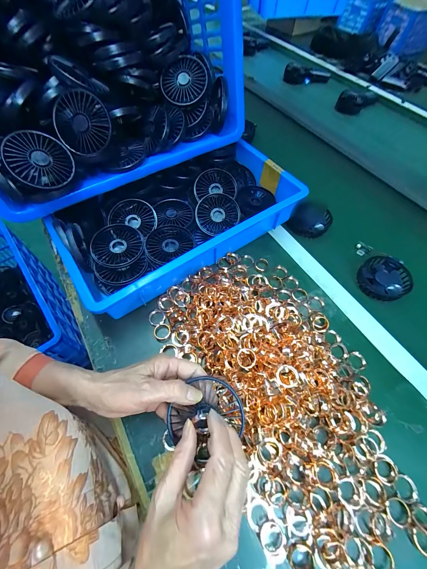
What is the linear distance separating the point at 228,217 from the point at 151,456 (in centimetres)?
41.4

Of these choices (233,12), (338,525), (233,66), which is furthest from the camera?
(233,66)

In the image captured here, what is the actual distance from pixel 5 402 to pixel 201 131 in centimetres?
50.3

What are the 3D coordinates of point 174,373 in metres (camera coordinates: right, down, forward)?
(-0.047, 0.107, 0.284)

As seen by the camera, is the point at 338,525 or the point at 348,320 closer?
the point at 338,525

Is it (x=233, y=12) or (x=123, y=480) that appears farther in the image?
(x=233, y=12)

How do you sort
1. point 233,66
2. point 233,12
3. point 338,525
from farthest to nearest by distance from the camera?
point 233,66, point 233,12, point 338,525

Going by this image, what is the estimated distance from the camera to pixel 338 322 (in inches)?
15.80

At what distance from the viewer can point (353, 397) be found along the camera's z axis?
32.8 centimetres

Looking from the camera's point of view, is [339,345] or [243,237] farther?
[243,237]

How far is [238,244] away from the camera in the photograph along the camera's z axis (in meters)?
0.456

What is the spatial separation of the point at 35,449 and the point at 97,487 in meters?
0.066

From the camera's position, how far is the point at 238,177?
20.77 inches

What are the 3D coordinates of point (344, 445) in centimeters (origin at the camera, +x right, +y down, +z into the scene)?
(17.2, 21.2, 31.2)

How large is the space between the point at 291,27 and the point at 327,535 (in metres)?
1.870

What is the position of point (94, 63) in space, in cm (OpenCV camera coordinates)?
(-19.4, -35.9, 38.1)

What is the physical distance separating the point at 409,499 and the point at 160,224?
0.526 metres

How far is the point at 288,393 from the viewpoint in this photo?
0.310m

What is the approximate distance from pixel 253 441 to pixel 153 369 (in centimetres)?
16.3

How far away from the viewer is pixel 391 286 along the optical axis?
1.453 feet

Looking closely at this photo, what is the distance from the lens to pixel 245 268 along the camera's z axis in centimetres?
45.3

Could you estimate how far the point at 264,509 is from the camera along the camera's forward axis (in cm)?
28.1

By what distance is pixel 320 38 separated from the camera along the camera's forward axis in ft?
3.584
